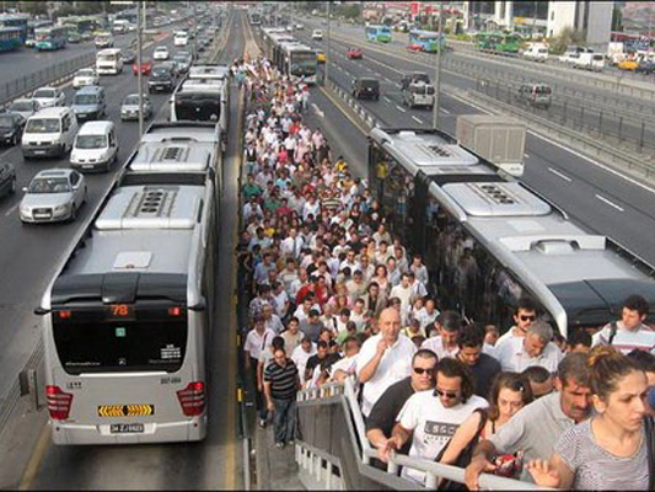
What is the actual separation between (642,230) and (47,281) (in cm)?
1694

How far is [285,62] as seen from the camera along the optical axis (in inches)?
2708

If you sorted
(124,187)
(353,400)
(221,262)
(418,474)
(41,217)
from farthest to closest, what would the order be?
(41,217)
(221,262)
(124,187)
(353,400)
(418,474)

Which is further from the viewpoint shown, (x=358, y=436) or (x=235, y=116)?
(x=235, y=116)

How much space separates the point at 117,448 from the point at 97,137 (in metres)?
24.2

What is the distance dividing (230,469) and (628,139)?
33584 millimetres

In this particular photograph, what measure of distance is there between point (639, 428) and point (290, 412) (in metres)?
6.57

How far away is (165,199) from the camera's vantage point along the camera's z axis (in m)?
14.7

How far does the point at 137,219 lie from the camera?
44.4ft

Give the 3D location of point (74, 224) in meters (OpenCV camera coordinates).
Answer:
(-7.42, -0.63, 26.12)

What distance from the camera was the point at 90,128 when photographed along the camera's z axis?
34527 mm

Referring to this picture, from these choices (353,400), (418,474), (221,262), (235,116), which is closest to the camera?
(418,474)

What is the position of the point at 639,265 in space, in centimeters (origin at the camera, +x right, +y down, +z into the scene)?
(434, 26, 1235)

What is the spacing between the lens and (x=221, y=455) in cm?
1175

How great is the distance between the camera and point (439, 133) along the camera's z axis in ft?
81.1

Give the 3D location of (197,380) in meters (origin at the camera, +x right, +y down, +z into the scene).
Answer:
(-1.61, 1.66, 10.99)

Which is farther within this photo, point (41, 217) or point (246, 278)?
point (41, 217)

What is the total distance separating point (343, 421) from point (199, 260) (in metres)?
5.03

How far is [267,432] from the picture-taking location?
1214cm

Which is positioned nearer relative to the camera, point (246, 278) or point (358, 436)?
point (358, 436)

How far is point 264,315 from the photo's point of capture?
42.3 ft

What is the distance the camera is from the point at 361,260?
50.2 feet

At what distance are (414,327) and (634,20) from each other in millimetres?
46781
